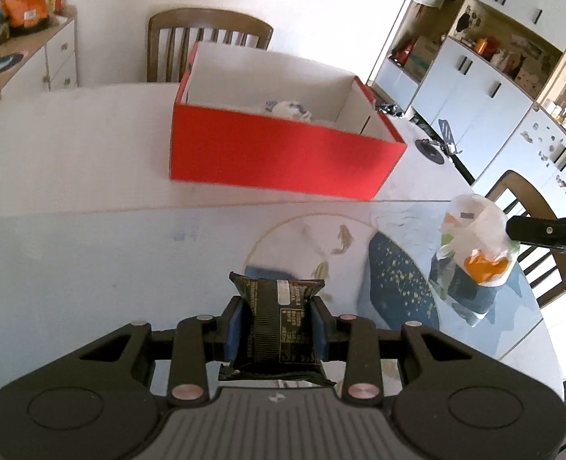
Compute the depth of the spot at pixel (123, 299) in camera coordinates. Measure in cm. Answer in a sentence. Along the camera's viewing axis, the spot at pixel (123, 299) is 24.0 cm out.
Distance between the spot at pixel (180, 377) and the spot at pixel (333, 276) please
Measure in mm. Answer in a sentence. The vector from the spot at pixel (180, 377) to the spot at pixel (333, 276) has a length of 273 mm.
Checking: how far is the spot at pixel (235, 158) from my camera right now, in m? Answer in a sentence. Relative to the camera, the spot at pixel (235, 158) sits at a depth of 0.327 m.
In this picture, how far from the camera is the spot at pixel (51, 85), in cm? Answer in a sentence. Looking through the camera, the spot at pixel (51, 85) is about 61.2 cm away.
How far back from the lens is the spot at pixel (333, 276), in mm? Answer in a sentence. In this image, the depth of the spot at pixel (333, 276) is roughly 324 mm.
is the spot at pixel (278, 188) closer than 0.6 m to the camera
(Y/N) Y
